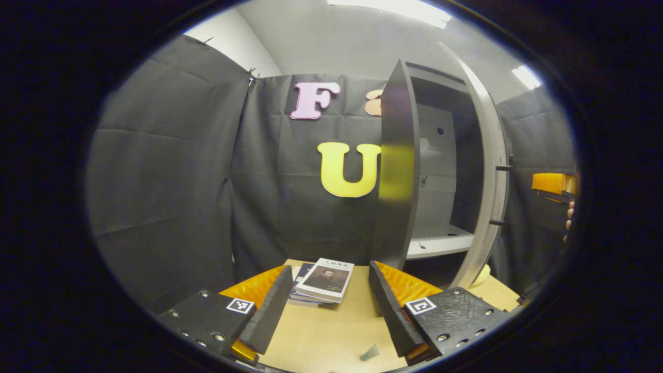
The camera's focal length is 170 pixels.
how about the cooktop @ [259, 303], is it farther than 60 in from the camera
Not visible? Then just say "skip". skip
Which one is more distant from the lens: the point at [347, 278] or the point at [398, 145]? The point at [347, 278]
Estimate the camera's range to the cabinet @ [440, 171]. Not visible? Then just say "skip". Around 24.3 in
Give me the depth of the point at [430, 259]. Around 24.5 in
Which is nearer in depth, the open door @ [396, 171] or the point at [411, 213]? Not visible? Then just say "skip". The point at [411, 213]
